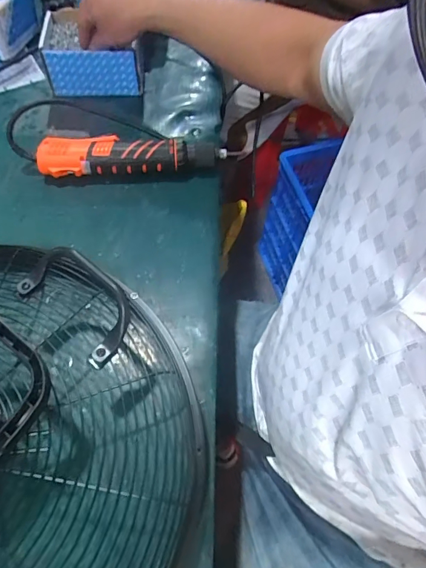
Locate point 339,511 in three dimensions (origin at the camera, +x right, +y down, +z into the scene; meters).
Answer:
(0.134, 0.240, 0.446)

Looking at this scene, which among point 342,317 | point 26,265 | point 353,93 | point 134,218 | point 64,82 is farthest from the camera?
point 64,82

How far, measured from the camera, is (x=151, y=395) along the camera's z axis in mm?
427

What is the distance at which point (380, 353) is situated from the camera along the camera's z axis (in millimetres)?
283

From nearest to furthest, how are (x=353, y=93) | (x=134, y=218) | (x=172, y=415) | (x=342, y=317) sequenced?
(x=342, y=317) → (x=353, y=93) → (x=172, y=415) → (x=134, y=218)

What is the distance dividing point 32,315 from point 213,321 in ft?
0.672

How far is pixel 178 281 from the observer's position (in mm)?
500

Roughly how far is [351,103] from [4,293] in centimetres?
41.5

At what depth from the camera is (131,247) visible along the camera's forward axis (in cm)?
51.6

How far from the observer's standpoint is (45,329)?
470mm

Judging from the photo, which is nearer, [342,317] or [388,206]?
[388,206]

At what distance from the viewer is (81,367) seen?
1.453ft

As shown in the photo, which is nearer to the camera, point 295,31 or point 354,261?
point 354,261

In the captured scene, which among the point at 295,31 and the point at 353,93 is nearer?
the point at 353,93

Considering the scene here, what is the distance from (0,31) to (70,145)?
0.927 feet

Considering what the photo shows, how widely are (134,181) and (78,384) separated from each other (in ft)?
0.895

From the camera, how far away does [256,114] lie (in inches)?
42.05

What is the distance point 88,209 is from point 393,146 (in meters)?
0.378

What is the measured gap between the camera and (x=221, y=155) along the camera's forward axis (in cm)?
55.7

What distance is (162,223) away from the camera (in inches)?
21.10

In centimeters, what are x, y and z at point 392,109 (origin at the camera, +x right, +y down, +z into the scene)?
(12.8, -12.5, 30.2)

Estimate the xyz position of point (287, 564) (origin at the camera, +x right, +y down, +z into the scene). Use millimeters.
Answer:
(92, 349, 527)

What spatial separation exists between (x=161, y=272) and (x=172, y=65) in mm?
392
